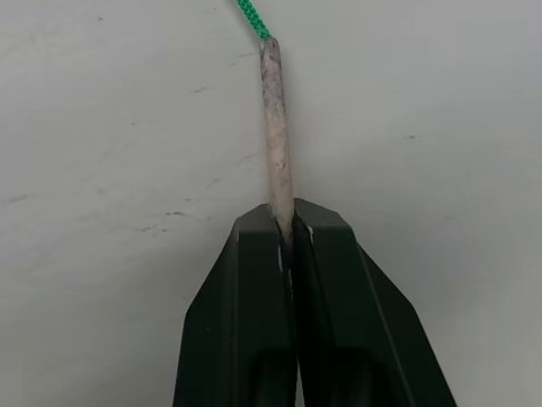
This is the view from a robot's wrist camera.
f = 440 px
further back: the surface at <193, 107> or the surface at <382, 303> ... the surface at <193, 107>
camera range to the surface at <337, 87> ... 0.106 metres
camera-to-surface at <43, 198> distance ... 0.095 metres
depth at the surface at <169, 73> ... 0.102 metres
far object the surface at <222, 274> vs the surface at <274, 126> ... the surface at <274, 126>
